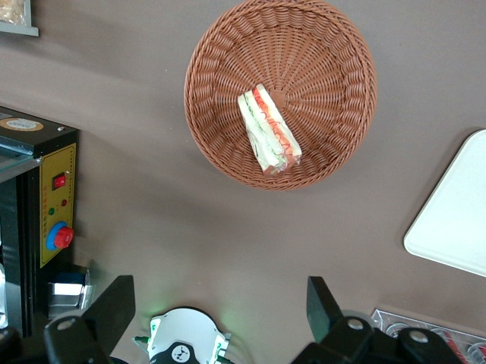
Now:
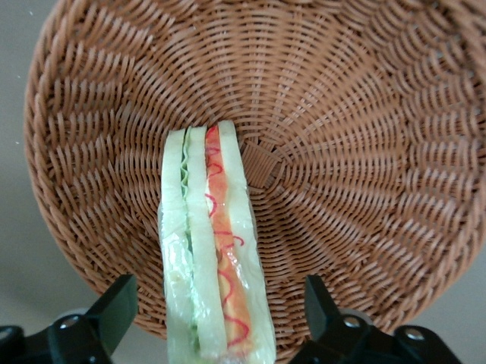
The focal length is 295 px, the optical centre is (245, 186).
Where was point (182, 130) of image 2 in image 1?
[242, 94]
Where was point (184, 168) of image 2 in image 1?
[249, 107]
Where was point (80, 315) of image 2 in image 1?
on the gripper
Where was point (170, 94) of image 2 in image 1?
[231, 82]
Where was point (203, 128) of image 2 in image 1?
[250, 90]
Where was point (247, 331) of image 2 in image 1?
[289, 145]
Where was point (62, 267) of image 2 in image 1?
[203, 182]
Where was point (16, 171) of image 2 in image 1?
[173, 142]
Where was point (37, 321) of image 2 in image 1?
[198, 216]
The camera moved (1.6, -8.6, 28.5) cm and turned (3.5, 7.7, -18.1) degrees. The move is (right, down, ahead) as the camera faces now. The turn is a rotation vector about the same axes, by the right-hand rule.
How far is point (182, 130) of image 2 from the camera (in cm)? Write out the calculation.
Match in image 1: (242, 94)
Lens distortion: small
With the camera's turn undone = (242, 94) rotated by (-3.5, -7.7, 18.1) degrees = (229, 110)
Parallax in x = 229 - 182 = 47 px
Pixels from centre = 229 - 245 = -16 px
Depth = (focal length · move right - pixels from centre · move ahead) / parallax = (295 · 1.6 - (-16) · 28.5) / 47 = (472 - (-456)) / 47 = 928 / 47 = 19.7 cm
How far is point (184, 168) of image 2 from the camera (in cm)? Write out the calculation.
Match in image 1: (249, 107)
Lens distortion: small
With the camera's turn undone = (249, 107) rotated by (-3.5, -7.7, 18.1) degrees = (231, 125)
Parallax in x = 231 - 184 = 47 px
Pixels from centre = 231 - 245 = -14 px
Depth = (focal length · move right - pixels from centre · move ahead) / parallax = (295 · 1.6 - (-14) · 28.5) / 47 = (472 - (-399)) / 47 = 871 / 47 = 18.5 cm
